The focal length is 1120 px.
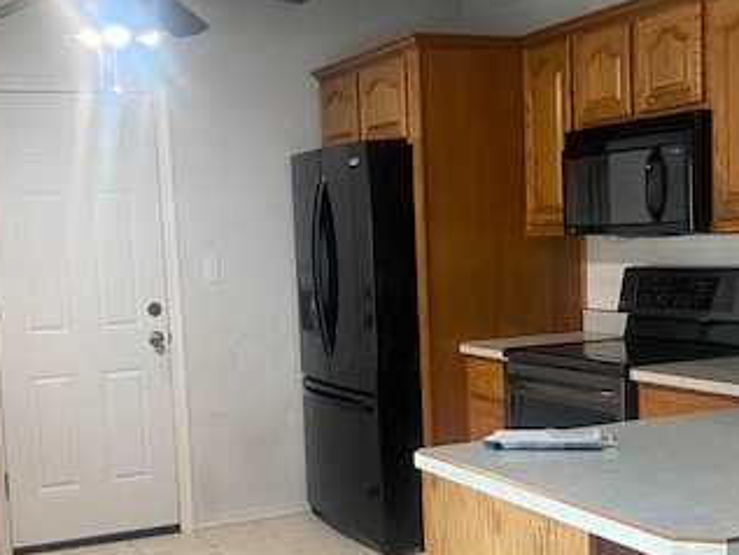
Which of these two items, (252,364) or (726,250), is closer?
(726,250)

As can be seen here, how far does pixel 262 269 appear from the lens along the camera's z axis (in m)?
5.11

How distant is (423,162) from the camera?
4.38 meters

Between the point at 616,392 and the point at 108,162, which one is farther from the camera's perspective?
the point at 108,162

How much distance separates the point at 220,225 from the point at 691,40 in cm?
228

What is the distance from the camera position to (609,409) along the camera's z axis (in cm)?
367

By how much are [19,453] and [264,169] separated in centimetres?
164

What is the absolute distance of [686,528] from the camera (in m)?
1.54

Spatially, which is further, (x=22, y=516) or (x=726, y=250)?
(x=22, y=516)

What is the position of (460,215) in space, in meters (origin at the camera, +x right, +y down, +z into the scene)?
(0.36, -0.24, 4.47)

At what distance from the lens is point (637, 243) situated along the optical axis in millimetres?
4413

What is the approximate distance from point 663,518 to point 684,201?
2.17 meters

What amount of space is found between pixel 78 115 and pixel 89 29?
0.57 m

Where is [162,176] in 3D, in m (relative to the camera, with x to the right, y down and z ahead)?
(-0.90, -0.44, 4.93)

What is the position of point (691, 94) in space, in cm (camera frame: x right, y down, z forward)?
(102, -58, 360)

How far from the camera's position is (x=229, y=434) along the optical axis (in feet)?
16.6

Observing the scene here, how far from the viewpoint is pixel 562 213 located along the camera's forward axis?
431 centimetres

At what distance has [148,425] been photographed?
493cm

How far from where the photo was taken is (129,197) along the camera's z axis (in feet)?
16.0

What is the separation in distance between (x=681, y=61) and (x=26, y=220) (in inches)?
106

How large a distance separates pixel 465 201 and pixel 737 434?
2340 mm
